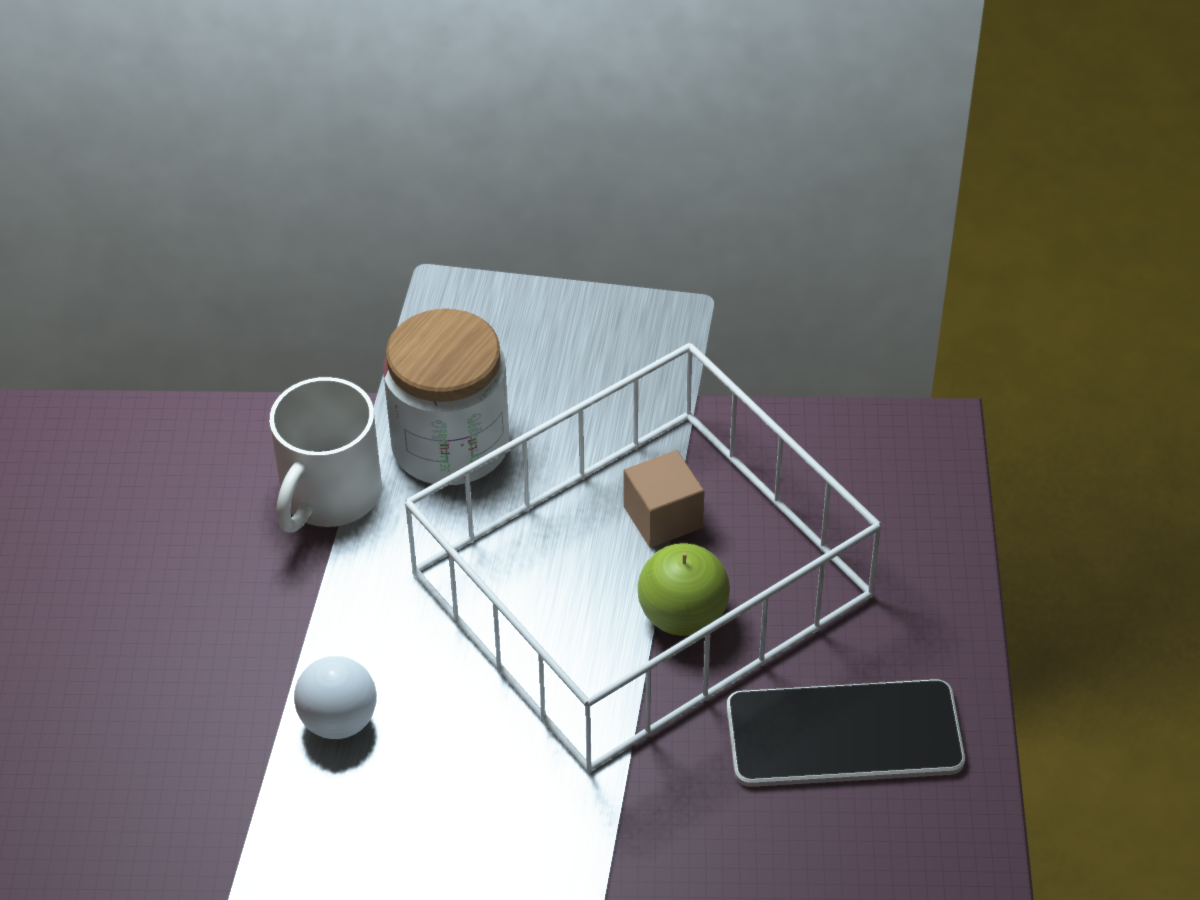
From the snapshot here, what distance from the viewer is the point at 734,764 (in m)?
1.732

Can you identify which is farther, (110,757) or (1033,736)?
(1033,736)

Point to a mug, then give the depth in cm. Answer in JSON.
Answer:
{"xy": [329, 474], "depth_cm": 183.1}

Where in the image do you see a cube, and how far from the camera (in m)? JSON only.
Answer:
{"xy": [663, 498], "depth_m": 1.834}

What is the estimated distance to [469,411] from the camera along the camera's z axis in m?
1.837

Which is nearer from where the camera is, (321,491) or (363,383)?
(321,491)

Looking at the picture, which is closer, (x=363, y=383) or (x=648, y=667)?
(x=648, y=667)

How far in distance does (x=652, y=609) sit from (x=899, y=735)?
191mm

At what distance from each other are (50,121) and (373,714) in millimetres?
681

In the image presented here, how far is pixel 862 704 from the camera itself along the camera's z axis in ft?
5.778

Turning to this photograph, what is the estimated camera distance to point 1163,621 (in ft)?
9.796

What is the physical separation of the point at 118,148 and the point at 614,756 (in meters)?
0.771

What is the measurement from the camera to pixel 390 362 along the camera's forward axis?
183.7 centimetres

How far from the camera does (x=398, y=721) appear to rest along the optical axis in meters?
1.762

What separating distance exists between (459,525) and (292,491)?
0.133 m

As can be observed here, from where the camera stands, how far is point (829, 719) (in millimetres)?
1753

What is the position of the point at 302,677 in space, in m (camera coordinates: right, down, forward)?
(-0.201, 0.154, 1.729)

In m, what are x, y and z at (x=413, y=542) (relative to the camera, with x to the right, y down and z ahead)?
(-0.133, 0.066, 1.818)

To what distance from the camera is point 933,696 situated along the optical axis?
176.5cm
